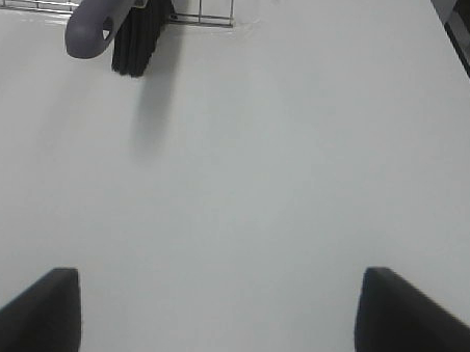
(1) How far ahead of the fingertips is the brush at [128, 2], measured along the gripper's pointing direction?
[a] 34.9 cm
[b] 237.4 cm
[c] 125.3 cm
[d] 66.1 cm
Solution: [a] 34.9 cm
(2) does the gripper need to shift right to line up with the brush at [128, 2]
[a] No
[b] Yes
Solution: [a] No
